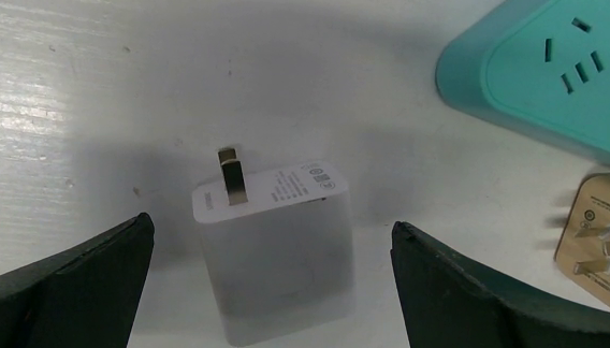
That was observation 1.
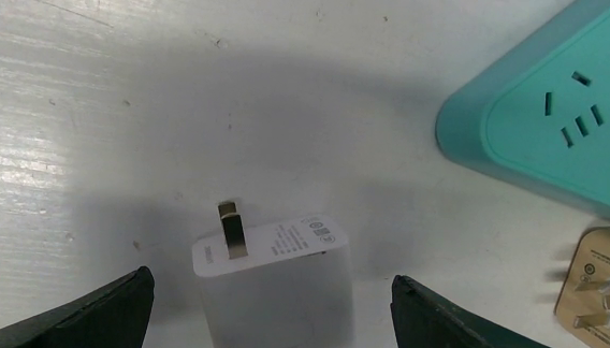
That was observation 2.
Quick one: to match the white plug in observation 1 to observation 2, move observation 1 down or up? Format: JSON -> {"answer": "down"}
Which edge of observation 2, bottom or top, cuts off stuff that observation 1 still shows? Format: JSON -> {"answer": "bottom"}
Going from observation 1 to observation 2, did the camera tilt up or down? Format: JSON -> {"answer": "up"}
